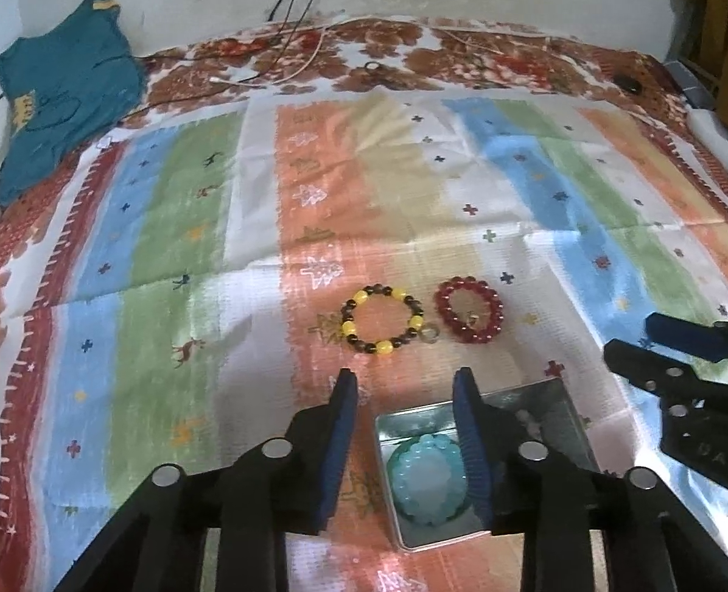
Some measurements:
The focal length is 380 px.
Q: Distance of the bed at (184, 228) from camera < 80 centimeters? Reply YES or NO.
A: YES
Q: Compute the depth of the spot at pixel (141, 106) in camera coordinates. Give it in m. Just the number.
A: 0.651
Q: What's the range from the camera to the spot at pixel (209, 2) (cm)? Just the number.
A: 70.0
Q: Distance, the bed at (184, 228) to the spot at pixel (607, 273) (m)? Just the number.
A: 0.525
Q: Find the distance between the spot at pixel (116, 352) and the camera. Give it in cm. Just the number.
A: 32.2
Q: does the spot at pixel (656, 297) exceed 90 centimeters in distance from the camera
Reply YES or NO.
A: NO
